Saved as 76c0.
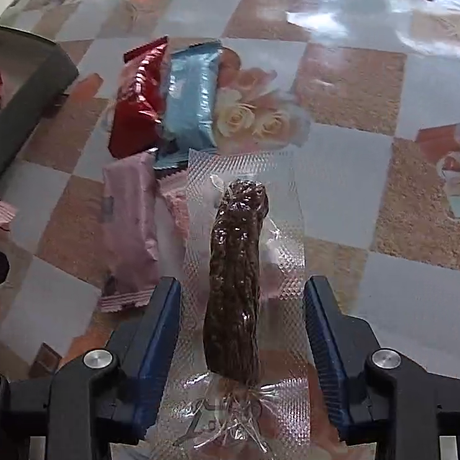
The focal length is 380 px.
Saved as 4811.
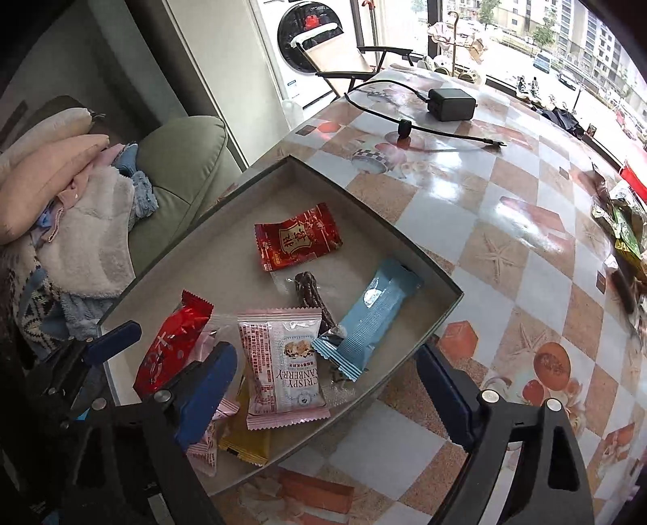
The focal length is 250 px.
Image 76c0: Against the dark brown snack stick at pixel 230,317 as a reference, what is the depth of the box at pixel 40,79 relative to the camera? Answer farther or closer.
farther
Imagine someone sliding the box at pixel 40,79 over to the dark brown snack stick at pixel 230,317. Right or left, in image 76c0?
right
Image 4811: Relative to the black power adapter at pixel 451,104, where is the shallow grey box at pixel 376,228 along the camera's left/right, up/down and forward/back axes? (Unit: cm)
left: 13.4, down: 20.0, back: 5.9
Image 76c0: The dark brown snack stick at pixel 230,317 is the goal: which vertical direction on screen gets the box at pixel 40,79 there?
down
